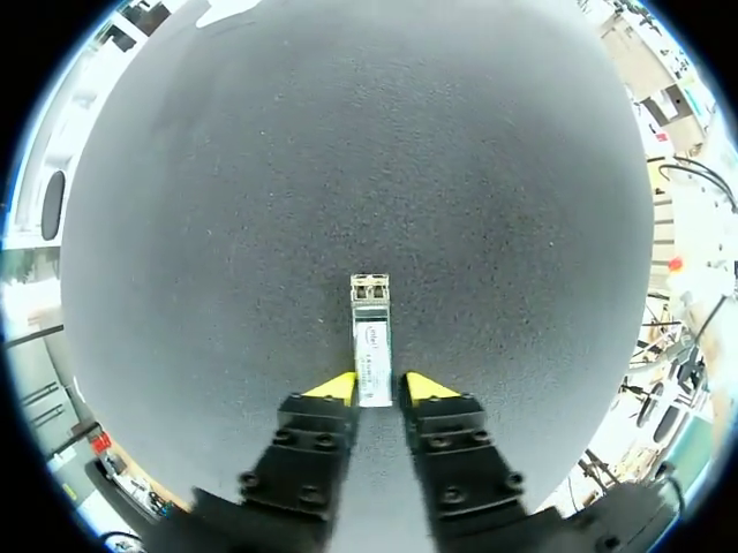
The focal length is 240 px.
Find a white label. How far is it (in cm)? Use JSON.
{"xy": [370, 339], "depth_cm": 9.3}
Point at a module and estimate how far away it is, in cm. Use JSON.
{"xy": [370, 288], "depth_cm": 9.2}
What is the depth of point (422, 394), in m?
0.09
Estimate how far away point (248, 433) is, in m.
0.10
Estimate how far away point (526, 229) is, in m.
0.09
